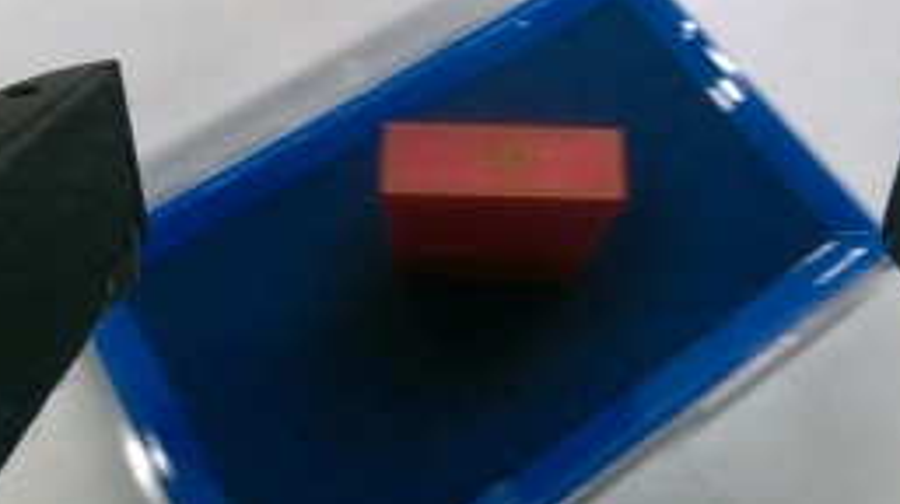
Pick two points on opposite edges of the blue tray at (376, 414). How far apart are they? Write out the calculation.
Physical size: about 13.0 cm
Edges: (161, 475), (778, 122)
Size in the image = sqrt((778 - 161)^2 + (475 - 122)^2) = 711 px
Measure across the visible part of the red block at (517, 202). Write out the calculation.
Physical size: about 3.3 cm
Edges: (381, 198), (619, 205)
Size in the image = sqrt((619 - 381)^2 + (205 - 198)^2) = 238 px
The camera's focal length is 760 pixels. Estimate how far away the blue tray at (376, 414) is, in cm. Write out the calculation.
Distance = focal length * physical size / size in the image = 760 * 13.0 / 711 = 13.9 cm
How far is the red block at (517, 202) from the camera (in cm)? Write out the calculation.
Distance = focal length * physical size / size in the image = 760 * 3.3 / 238 = 10.5 cm
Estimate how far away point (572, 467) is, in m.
0.13
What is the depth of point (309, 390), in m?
0.13
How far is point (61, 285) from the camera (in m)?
0.07
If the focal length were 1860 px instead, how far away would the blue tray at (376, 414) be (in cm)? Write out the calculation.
Distance = focal length * physical size / size in the image = 1860 * 13.0 / 711 = 34.0 cm
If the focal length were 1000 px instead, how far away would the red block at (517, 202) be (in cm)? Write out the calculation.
Distance = focal length * physical size / size in the image = 1000 * 3.3 / 238 = 13.9 cm
